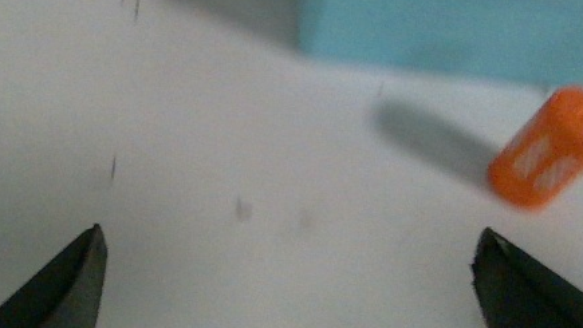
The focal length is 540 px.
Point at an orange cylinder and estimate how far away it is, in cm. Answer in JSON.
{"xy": [576, 127], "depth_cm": 30.6}
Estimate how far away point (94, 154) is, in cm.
34.9
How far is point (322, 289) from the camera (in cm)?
31.5
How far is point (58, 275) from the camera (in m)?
0.084
